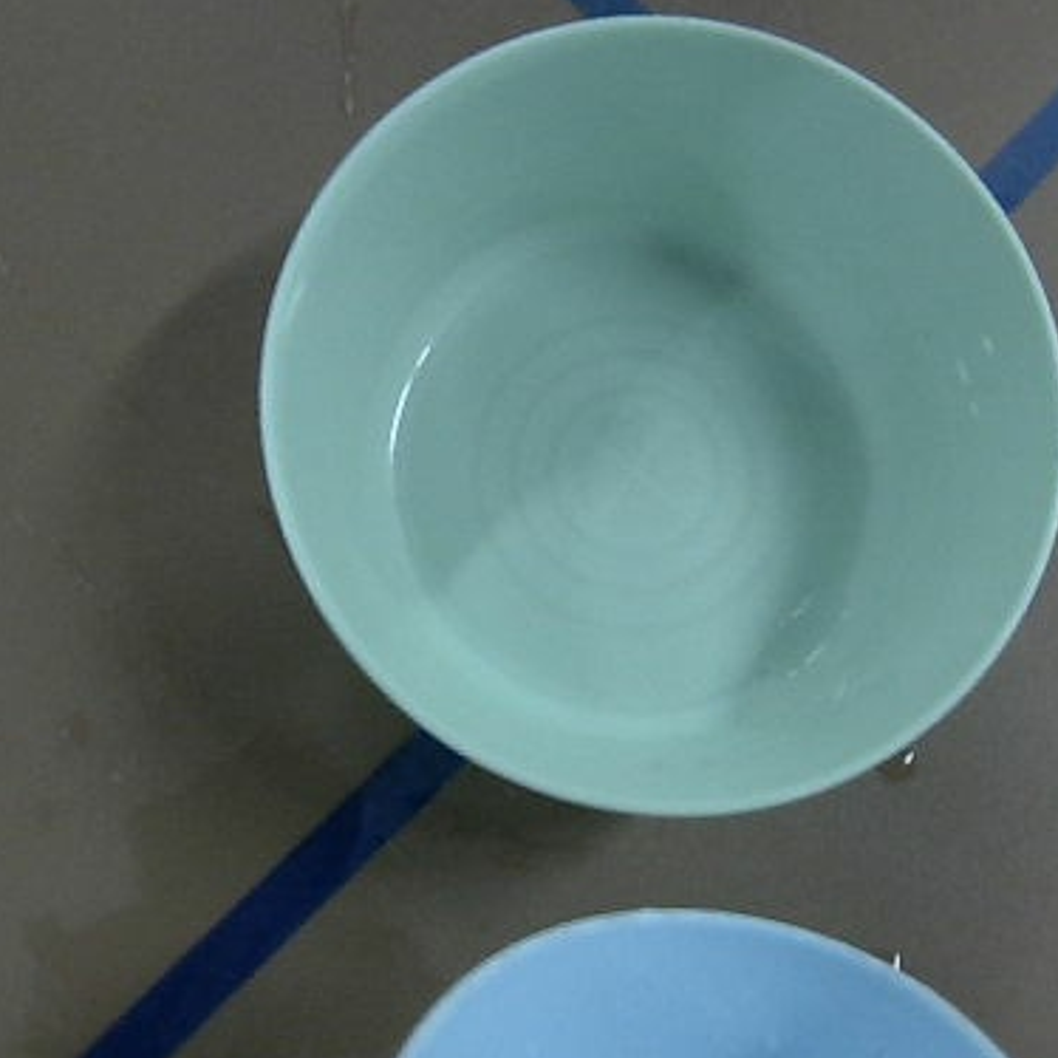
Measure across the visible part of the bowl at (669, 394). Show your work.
True size ≈ 12.2 cm
Opposite edges: (376, 127), (952, 703)
Size in pixels = sqrt((952 - 376)^2 + (703 - 127)^2) = 815 px
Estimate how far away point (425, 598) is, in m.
0.222
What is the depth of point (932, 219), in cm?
21.0
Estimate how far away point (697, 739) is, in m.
0.219
